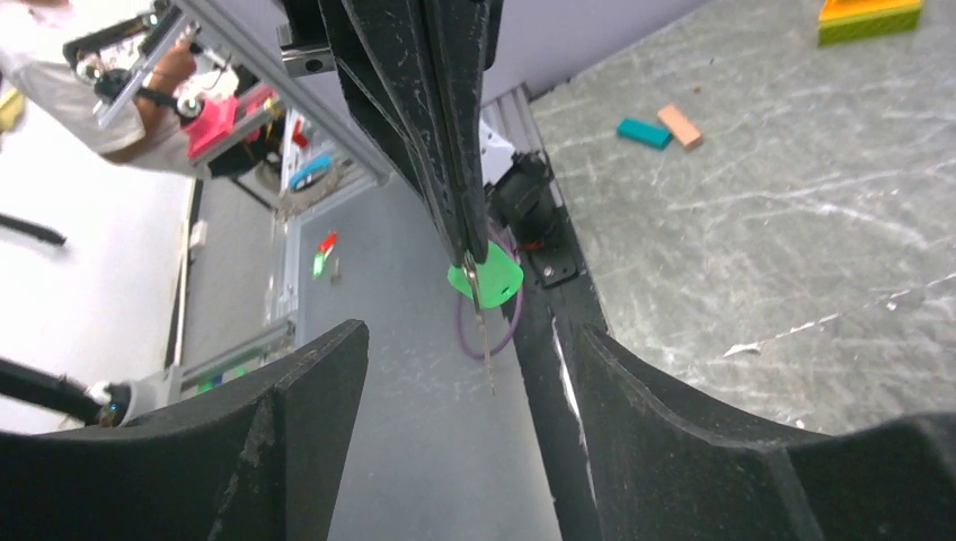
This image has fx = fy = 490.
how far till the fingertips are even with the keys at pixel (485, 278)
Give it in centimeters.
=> 2.5 cm
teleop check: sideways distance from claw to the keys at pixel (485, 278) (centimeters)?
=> right: 0.5 cm
